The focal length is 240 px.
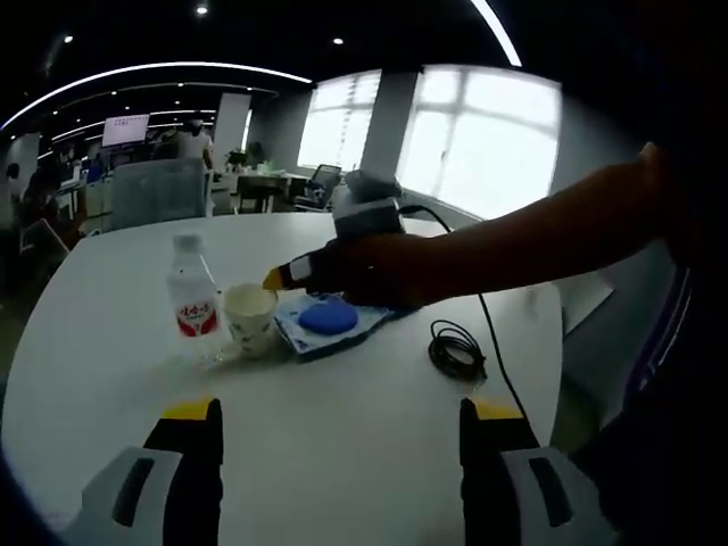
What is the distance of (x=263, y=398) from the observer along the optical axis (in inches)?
9.99

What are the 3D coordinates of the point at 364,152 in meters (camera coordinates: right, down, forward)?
(0.117, -1.713, 2.709)

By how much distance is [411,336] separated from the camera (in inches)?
15.81

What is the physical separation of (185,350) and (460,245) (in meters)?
0.370

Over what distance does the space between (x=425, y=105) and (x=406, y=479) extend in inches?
113.62

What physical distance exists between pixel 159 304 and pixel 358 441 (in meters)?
0.412

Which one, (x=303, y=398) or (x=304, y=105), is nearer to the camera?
(x=303, y=398)

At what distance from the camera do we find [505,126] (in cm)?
143.7

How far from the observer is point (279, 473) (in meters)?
0.180

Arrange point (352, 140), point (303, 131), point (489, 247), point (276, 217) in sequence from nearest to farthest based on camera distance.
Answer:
point (489, 247) < point (276, 217) < point (352, 140) < point (303, 131)

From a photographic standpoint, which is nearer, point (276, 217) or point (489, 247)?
point (489, 247)

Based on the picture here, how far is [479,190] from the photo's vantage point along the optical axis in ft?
6.040

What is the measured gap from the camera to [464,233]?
0.602ft

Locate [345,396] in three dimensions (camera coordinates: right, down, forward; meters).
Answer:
(-0.013, 0.135, 0.281)

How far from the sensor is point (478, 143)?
1.704 m

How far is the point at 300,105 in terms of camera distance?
3.399 m

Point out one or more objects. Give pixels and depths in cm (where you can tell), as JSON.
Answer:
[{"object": "water bottle", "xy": [195, 300]}, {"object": "paper cup", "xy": [249, 316], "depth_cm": 27.6}]

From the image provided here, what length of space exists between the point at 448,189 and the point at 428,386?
7.339ft
